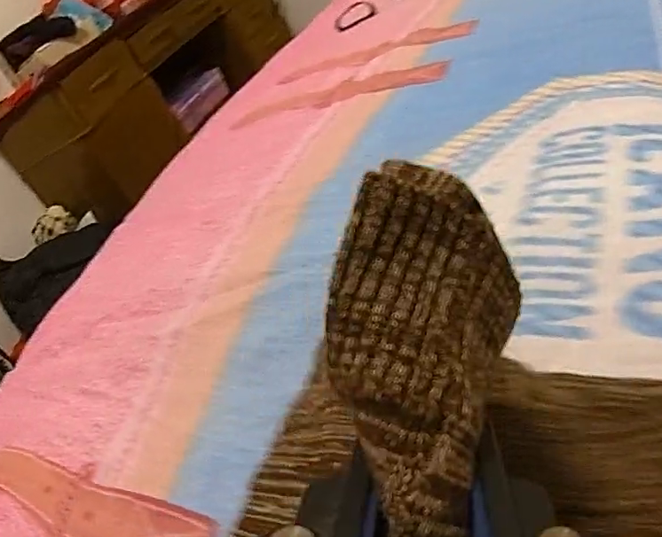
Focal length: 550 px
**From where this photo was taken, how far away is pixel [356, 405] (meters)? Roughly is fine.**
0.10 meters

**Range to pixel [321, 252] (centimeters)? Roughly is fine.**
34 centimeters

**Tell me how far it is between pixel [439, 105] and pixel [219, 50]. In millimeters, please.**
1727 millimeters

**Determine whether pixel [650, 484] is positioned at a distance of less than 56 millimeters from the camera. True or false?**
False

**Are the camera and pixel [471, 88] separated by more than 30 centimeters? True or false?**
True

